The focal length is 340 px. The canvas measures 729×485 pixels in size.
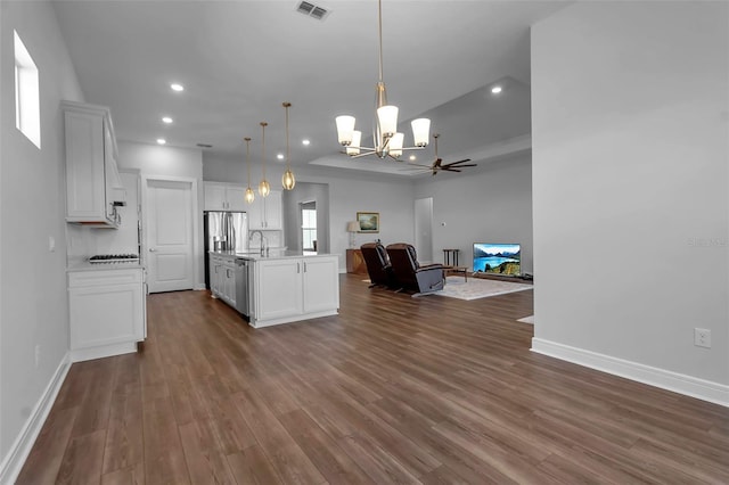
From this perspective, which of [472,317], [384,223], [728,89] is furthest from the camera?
[384,223]

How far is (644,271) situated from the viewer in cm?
258

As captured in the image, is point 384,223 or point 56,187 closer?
point 56,187

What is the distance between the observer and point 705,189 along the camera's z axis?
2291mm

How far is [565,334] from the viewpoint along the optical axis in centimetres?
305

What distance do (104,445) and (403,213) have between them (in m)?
10.6

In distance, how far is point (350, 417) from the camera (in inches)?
83.6

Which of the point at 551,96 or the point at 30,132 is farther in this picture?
the point at 551,96

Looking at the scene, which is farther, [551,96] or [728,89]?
[551,96]

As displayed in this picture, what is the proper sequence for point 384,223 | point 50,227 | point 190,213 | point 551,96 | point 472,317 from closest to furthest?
point 50,227
point 551,96
point 472,317
point 190,213
point 384,223

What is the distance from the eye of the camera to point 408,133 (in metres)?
7.42

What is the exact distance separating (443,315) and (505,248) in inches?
195

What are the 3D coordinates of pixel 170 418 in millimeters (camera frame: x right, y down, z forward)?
(-1218, 1104, 2150)

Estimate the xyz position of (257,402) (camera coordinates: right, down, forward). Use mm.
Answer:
(-726, 1090, 2336)

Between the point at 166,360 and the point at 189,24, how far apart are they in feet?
10.1

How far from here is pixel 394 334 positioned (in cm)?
390

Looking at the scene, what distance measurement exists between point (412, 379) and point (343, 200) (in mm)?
8132

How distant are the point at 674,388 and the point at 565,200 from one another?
5.17ft

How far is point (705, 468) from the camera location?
63.5 inches

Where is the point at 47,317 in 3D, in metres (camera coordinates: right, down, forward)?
(-2.22, 0.52, 2.40)

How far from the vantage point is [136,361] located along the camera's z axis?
126 inches

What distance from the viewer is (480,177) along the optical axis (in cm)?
970

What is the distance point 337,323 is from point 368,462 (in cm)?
273
